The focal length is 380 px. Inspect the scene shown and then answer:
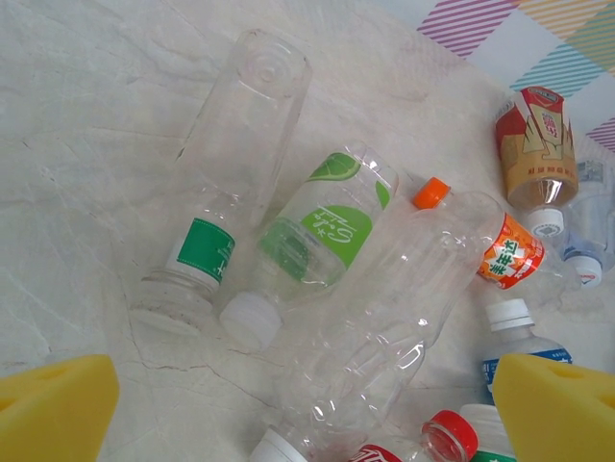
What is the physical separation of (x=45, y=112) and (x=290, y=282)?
0.194m

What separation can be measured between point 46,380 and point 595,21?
650mm

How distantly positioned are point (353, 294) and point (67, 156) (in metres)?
0.211

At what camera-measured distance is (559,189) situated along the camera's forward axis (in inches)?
15.07

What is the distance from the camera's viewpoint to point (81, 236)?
0.221 m

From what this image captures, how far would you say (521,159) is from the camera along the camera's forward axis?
1.331ft

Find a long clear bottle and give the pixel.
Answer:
(394, 319)

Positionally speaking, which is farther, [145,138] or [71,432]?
[145,138]

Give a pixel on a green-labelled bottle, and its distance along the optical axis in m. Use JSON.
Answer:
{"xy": [327, 226], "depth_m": 0.230}

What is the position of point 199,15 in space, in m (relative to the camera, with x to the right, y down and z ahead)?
(-0.092, -0.194, 0.336)

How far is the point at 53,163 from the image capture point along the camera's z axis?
23.1cm

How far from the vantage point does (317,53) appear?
0.386 metres

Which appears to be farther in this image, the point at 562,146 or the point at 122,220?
the point at 562,146

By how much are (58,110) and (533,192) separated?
1.414ft

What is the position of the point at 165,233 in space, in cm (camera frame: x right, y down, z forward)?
(-8.8, 0.1, 24.4)

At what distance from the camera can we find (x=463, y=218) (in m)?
0.320

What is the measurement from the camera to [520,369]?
0.084 m

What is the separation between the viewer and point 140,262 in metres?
0.230
